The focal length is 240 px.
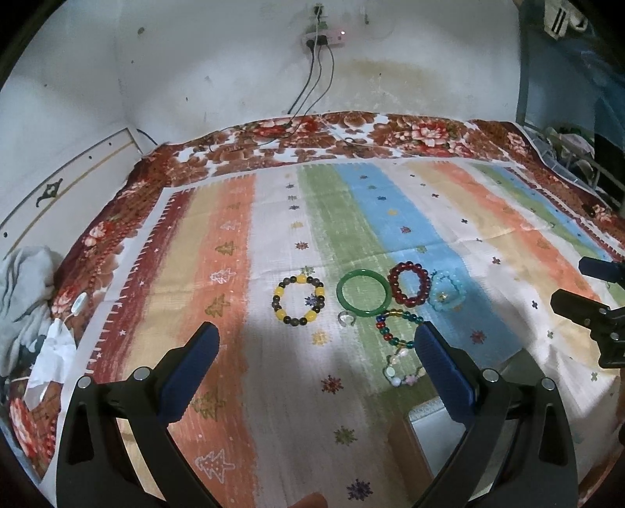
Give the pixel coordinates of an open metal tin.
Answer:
[434,438]

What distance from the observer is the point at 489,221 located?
1.407ft

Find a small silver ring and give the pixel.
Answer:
(346,319)

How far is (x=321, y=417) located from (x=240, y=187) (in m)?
0.554

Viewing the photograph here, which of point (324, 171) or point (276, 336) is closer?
point (276, 336)

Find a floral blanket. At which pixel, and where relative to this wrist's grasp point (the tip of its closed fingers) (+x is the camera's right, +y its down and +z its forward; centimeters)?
(352,137), offset (13.5, -49.9, 70.6)

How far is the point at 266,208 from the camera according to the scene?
0.495 metres

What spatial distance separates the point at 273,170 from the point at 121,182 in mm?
698

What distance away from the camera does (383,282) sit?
1.079ft

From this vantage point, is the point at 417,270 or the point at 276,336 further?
the point at 417,270

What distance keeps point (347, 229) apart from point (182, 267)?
304 millimetres

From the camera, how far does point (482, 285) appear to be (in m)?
0.304

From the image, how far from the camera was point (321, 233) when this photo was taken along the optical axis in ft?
1.387

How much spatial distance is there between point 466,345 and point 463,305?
65mm

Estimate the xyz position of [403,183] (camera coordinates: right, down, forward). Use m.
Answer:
(0.220, -0.189, 0.563)

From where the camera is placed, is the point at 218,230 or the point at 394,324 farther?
the point at 218,230

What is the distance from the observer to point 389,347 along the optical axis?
0.255 meters

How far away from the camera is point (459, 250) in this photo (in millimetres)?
367

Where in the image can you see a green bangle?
(363, 292)

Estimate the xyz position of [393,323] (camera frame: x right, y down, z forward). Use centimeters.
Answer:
(9.4, 8.1, 27.8)

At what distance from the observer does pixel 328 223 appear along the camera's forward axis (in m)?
0.442
